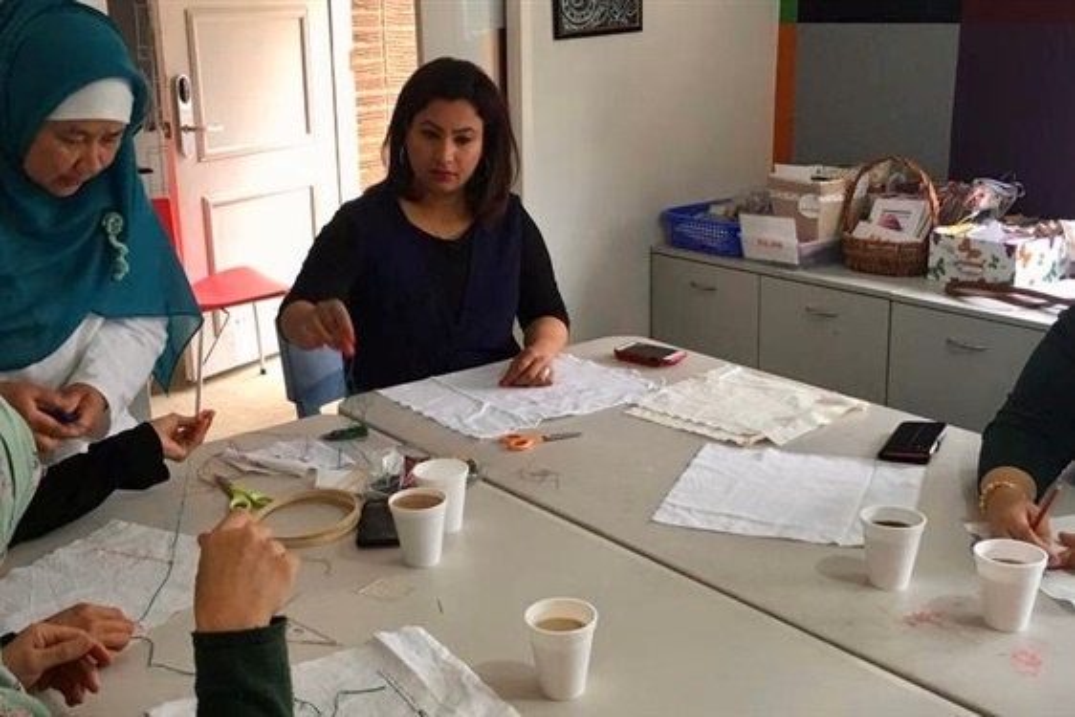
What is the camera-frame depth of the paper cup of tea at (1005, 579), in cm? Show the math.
Edge pixels: (1010, 538), (1010, 632)
Real span across the line of sight: about 10.6 cm
Span in the image = 632 - 538 = 94 px
Focal length: about 1220 px
Depth = focal length * real span / span in the image = 1220 * 10.6 / 94 = 137.6 cm
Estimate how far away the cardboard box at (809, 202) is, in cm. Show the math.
Edge pixels: (767, 177), (851, 177)
Real span across the line of sight: about 24.2 cm
Span in the image = 851 - 767 = 84 px
Depth = focal length * real span / span in the image = 1220 * 24.2 / 84 = 351.5 cm
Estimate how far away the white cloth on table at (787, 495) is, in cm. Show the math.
Edge pixels: (677, 479), (916, 507)
Real span across the line of sight: about 35.1 cm
Span in the image = sqrt((916 - 677)^2 + (507 - 479)^2) = 241 px
Depth = focal length * real span / span in the image = 1220 * 35.1 / 241 = 177.7 cm
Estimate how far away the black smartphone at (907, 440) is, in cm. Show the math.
Edge pixels: (877, 457), (946, 424)
Real span across the line of sight: about 12.0 cm
Span in the image = sqrt((946 - 877)^2 + (457 - 424)^2) = 76 px
Depth = focal length * real span / span in the image = 1220 * 12.0 / 76 = 192.6 cm
